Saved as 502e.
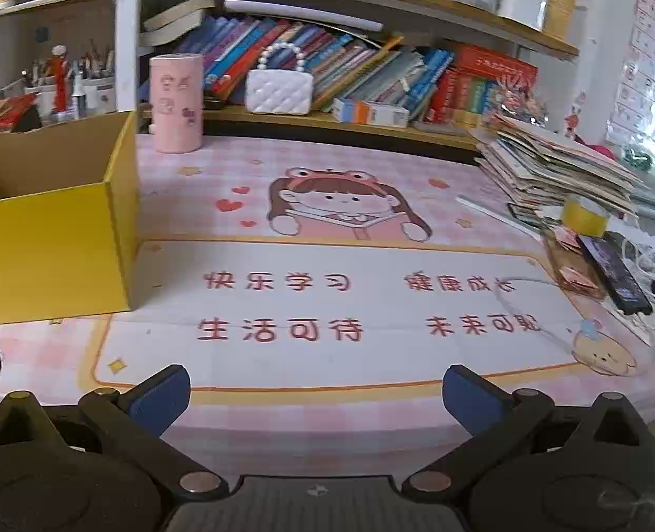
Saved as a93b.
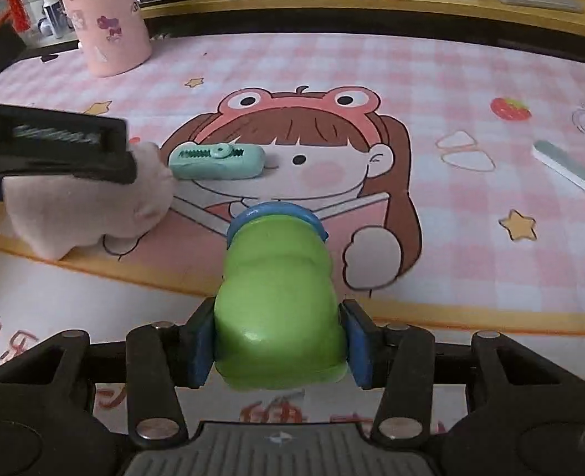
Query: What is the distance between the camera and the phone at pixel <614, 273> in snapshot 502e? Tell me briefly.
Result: 45.5 centimeters from the camera.
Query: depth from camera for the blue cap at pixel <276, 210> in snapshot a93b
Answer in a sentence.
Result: That's 15.4 centimeters.
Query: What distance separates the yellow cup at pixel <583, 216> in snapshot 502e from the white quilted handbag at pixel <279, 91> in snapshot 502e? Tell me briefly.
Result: Somewhere around 59.4 centimeters.
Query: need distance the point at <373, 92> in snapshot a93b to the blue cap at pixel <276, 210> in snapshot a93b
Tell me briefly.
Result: ~24.4 centimeters
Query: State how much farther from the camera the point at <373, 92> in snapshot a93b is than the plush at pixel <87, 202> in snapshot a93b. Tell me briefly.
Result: By about 14.0 centimeters.
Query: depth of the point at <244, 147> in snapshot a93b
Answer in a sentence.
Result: The camera is 29.1 centimeters from the point at <244, 147> in snapshot a93b.
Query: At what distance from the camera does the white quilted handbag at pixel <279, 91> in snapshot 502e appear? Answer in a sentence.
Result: I'd estimate 69.7 centimeters.
